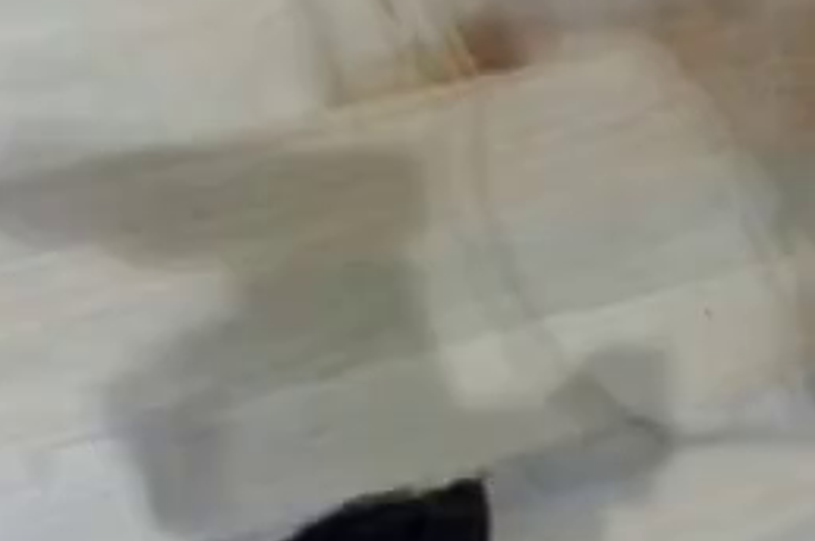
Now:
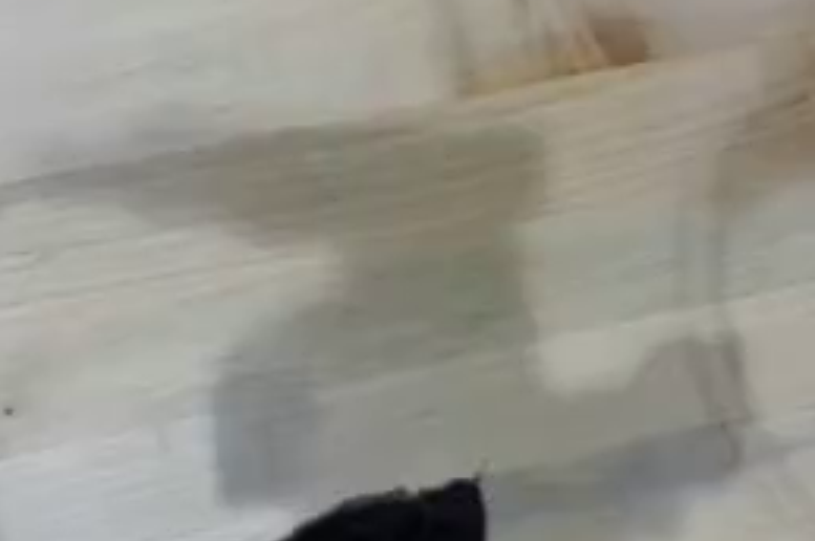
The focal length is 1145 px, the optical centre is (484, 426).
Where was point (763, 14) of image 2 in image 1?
[632, 20]
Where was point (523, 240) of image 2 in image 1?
[410, 250]
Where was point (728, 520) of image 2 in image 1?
[624, 521]
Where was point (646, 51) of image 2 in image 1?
[516, 57]
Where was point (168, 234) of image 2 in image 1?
[38, 257]
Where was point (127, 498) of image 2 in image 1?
[6, 533]
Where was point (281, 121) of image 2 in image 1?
[152, 137]
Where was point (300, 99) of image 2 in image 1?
[171, 114]
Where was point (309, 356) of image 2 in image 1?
[193, 377]
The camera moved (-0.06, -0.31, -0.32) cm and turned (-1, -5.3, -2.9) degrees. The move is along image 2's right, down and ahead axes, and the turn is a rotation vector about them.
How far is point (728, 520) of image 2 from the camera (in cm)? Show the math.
Match in image 1: (624, 521)
Lens distortion: small
With the camera's turn undone = (624, 521) rotated by (1, 5.3, 2.9) degrees = (728, 512)
Parallax in y = 512 − 520 = -8 px, too small to triangulate
Depth ≈ 45.0 cm
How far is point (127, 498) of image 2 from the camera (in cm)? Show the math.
Match in image 1: (6, 533)
Lens distortion: small
With the camera's turn undone = (6, 533) rotated by (1, 5.3, 2.9) degrees = (122, 489)
Parallax in y = 489 − 498 = -9 px, too small to triangulate
Depth ≈ 41.1 cm
